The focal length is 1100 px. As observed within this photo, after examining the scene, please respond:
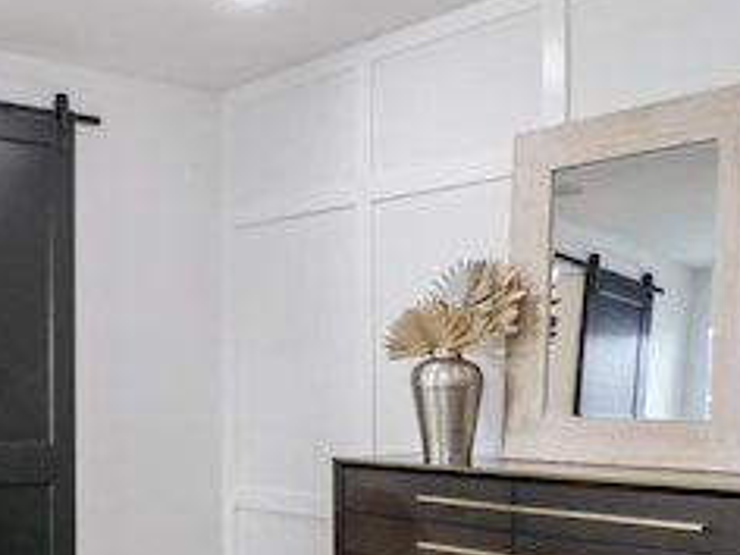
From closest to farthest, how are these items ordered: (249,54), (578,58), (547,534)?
(547,534)
(578,58)
(249,54)

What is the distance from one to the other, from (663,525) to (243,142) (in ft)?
9.27

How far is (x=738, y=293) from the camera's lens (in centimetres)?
349

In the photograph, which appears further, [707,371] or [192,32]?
[192,32]

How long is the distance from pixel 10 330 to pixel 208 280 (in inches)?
43.3

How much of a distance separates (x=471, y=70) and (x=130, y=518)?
7.69 ft

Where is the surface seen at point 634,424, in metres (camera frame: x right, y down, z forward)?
(0.79, 0.47, 3.63)

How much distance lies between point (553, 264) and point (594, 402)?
491 millimetres

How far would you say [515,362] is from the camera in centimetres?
399

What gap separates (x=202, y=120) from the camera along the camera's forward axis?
17.2 feet

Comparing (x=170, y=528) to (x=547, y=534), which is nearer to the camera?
(x=547, y=534)

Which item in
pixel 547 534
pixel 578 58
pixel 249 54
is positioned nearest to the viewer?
pixel 547 534

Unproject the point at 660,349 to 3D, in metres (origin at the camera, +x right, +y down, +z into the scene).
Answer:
(0.86, 0.23, 3.62)

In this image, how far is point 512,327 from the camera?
156 inches

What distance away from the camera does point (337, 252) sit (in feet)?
15.6

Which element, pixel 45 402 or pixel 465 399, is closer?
pixel 465 399

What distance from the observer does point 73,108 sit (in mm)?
4732

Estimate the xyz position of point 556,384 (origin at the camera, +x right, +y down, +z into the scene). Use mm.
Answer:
(599, 366, 3870)

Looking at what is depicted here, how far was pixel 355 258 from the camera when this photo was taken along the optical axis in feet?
15.3

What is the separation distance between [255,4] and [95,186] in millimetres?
1157

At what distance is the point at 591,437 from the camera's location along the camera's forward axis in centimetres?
374

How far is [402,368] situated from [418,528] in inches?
37.9

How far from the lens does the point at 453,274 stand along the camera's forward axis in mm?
4067
